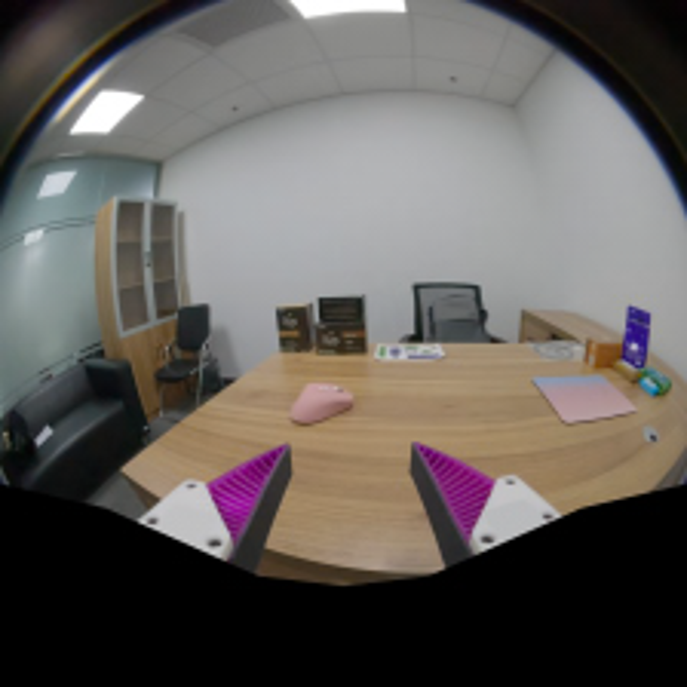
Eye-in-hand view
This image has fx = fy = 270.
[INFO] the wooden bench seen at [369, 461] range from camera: 13 inches.
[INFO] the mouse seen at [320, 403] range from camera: 18 inches.
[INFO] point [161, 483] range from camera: 11 inches.
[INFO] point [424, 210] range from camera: 68 inches.
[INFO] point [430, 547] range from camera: 8 inches.
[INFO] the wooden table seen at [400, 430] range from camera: 16 inches.
